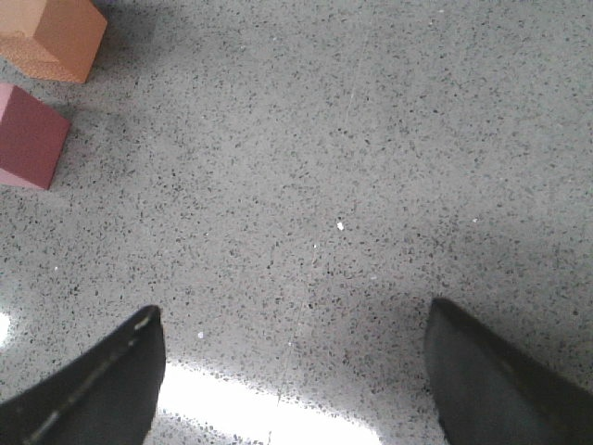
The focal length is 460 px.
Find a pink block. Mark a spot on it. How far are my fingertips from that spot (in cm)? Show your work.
Where the fingertips would meet: pixel (305, 337), depth ≈ 11.7 cm
Pink block: pixel (33, 132), depth ≈ 33.9 cm
Ahead = object depth - fingertip depth = 33.9 - 11.7 = 22.2 cm
Right of the fingertips ≈ -19.4 cm
Down from the fingertips ≈ -9.1 cm
Distance = √(ahead² + right² + down²) = √(22.2² + (-19.4)² + (-9.1)²) = 30.9 cm
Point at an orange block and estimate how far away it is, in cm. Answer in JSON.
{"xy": [50, 37], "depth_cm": 34.3}
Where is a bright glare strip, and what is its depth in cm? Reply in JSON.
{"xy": [223, 403], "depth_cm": 28.5}
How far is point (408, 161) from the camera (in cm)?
30.7
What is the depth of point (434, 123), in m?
0.311
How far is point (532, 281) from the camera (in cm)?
26.9
